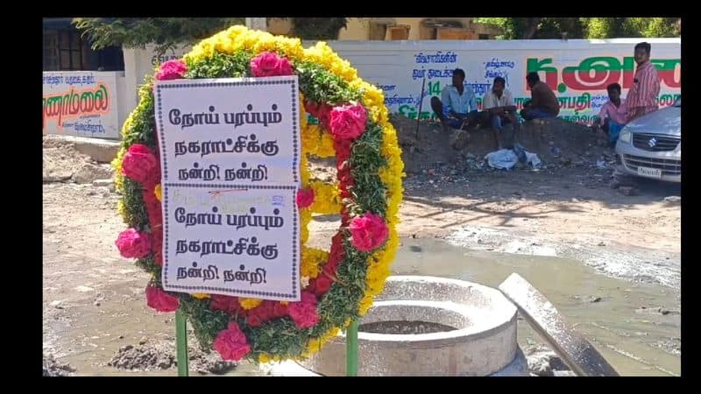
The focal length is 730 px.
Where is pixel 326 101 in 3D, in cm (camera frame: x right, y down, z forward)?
(-12, -48, 362)

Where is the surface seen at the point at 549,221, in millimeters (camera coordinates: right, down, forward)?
(2627, 318, 9562)

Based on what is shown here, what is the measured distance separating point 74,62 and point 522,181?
46.0 ft

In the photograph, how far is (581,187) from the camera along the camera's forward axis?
37.7ft

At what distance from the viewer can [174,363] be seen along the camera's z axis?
17.3 ft

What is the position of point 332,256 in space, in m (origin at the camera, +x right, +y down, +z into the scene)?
(-0.09, 0.31, 3.69)

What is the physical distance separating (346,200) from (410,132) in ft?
33.5

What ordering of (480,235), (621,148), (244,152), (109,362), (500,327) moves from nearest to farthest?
(244,152) < (500,327) < (109,362) < (480,235) < (621,148)

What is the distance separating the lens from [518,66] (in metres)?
15.0

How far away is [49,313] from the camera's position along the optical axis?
6.36 metres

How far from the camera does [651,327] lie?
6.02 m

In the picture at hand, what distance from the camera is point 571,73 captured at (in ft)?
49.5

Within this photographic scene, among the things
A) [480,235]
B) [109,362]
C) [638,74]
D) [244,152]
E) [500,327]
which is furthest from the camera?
[638,74]

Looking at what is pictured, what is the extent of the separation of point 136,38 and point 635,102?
9473 mm

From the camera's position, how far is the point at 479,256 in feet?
26.6

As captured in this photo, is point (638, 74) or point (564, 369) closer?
point (564, 369)

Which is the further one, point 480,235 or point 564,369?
point 480,235

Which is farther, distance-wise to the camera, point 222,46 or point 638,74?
point 638,74

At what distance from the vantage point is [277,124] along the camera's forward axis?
3.55 metres

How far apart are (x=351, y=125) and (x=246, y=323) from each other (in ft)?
3.90

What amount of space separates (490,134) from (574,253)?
19.2 ft

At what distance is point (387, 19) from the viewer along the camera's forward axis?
73.1 ft

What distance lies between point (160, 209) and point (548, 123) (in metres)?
11.6
